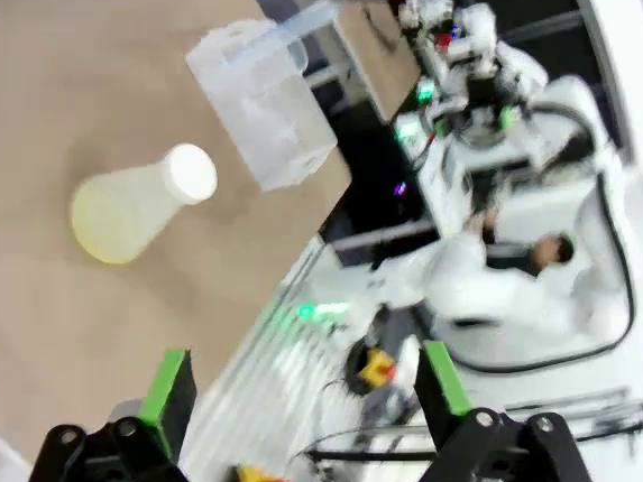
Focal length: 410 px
What's the z-distance of the spot at [434, 182] from the camera?
A. 6.6ft
B. 12.8ft
=> A. 6.6ft
How far is the flask at pixel [134, 204] from me, looking through this camera?
A. 0.2ft
B. 0.3ft
C. 0.6ft
D. 1.2ft
=> D. 1.2ft
Any idea how far the spot at [430, 179] is from the flask at pixel [134, 204]?
A. 5.9ft
B. 1.8ft
C. 3.3ft
=> A. 5.9ft
How far away from the viewer does the spot at [631, 103] sit?
A. 11.3ft
B. 21.9ft
=> A. 11.3ft
What's the camera depth reading for the spot at [430, 179]?
A. 3.1ft
B. 6.5ft
=> B. 6.5ft
Which object lies further away from the lens, the spot at [360, 410] or the spot at [82, 460]?
A. the spot at [360, 410]
B. the spot at [82, 460]
=> A. the spot at [360, 410]
In this picture, how far from the camera is the spot at [628, 61]?
A. 4.1ft
B. 10.6ft
C. 6.6ft
D. 2.5ft
=> B. 10.6ft
What distance is the spot at [450, 209] from the camera at?
A. 3.6ft
B. 14.0ft
C. 7.1ft
D. 1.8ft
=> C. 7.1ft
